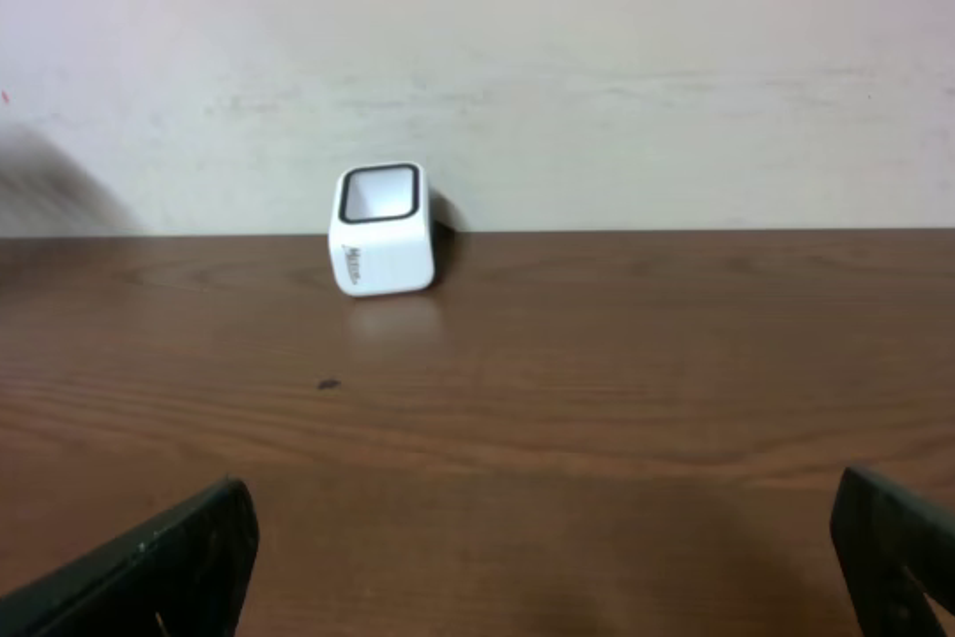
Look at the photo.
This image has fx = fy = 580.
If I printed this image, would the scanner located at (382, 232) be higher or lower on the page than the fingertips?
Higher.
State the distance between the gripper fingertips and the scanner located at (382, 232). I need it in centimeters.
42.8 cm.
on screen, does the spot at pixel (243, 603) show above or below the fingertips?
Below.
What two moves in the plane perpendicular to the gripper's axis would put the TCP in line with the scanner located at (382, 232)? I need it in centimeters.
Left by 13.2 cm, down by 6.7 cm.
